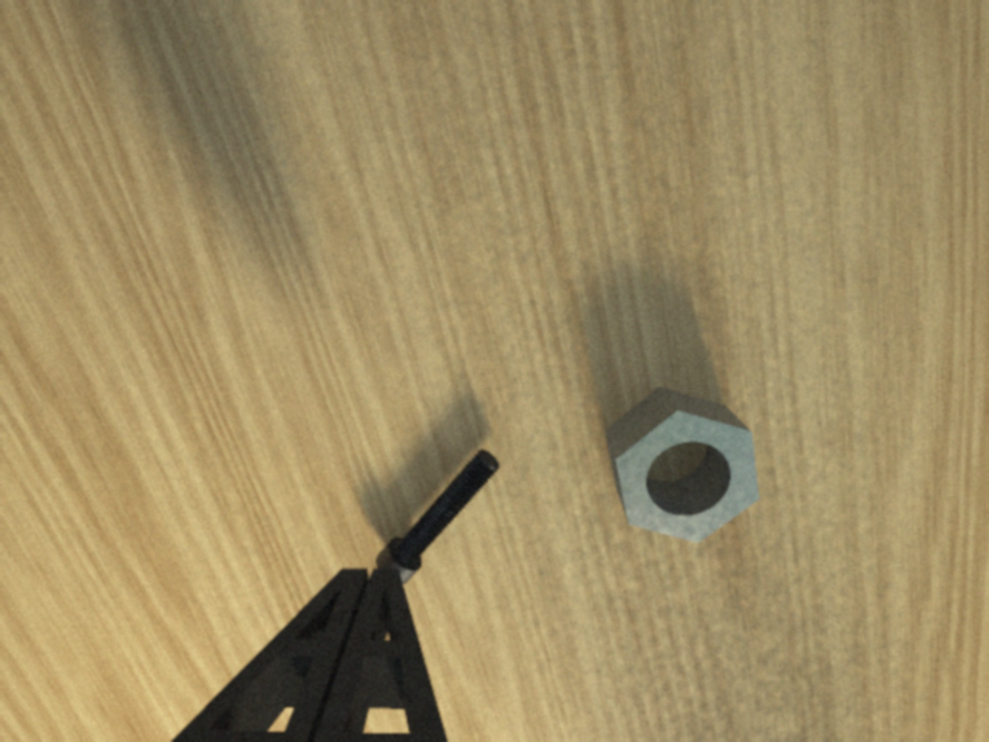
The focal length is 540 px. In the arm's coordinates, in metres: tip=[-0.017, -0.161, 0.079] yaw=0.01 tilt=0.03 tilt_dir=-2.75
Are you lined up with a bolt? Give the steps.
Bolt: pixel (438, 517)
Spot straight below the gripper: (401, 502)
Gap right in the picture ≈ 0.009 m
Gap up in the picture ≈ 0.001 m
Picture right, in the arm's axes = (cos(yaw), sin(yaw)) = (cos(0.01), sin(0.01)) = (1.000, 0.010)
Picture up, in the arm's axes = (-sin(yaw), cos(yaw)) = (-0.010, 1.000)
Move = gap right × picture right + gap up × picture up = 0.009 × (1.000, 0.010) + 0.001 × (-0.010, 1.000) = (0.009, 0.001) m
Goal = tip + move = (-0.017, -0.161) + (0.009, 0.001) = (-0.008, -0.160) m
Length of the move = √(0.009² + 0.001²) = 0.009 m
Lined up (within 0.02 m)? 0.009 < 0.02, so yes
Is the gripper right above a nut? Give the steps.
Nut: pixel (694, 492)
Spot straight below the gripper: (401, 502)
Gap right in the picture ≈ 0.063 m
Gap up in the picture ≈ 0.008 m
Picture right, in the arm's axes = (cos(yaw), sin(yaw)) = (cos(0.01), sin(0.01)) = (1.000, 0.010)
Picture up, in the arm's axes = (-sin(yaw), cos(yaw)) = (-0.010, 1.000)
Move = gap right × picture right + gap up × picture up = 0.063 × (1.000, 0.010) + 0.008 × (-0.010, 1.000) = (0.063, 0.009) m
Goal = tip + move = (-0.017, -0.161) + (0.063, 0.009) = (0.046, -0.152) m
Length of the move = √(0.063² + 0.009²) = 0.064 m
Lined up (within 0.02 m)? 0.064 ≥ 0.02, so no
